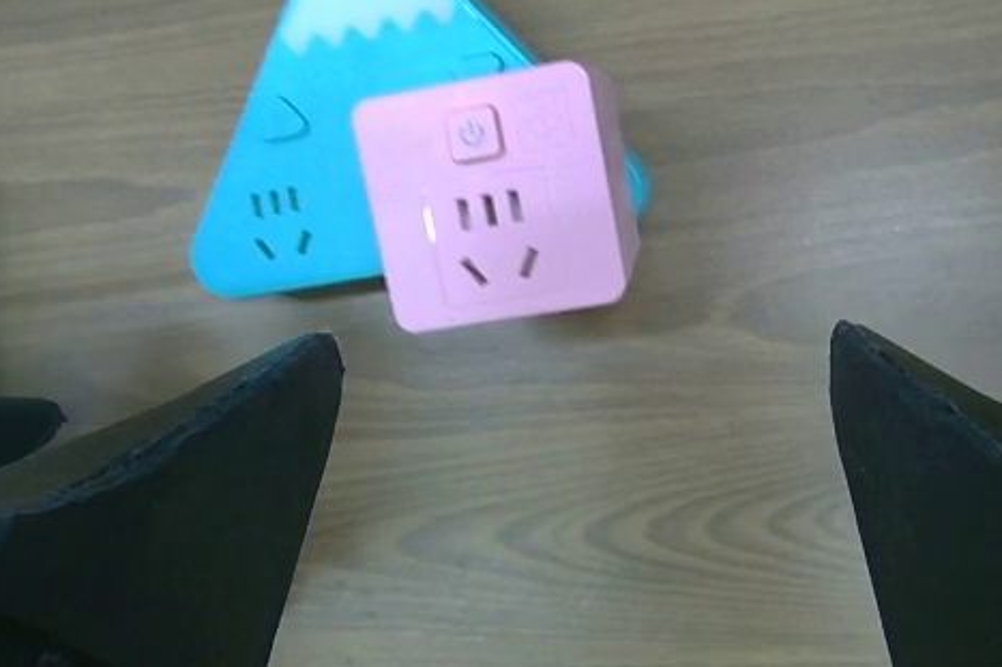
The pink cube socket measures 6.3 cm across.
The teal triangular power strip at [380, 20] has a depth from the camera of 26.2 cm.
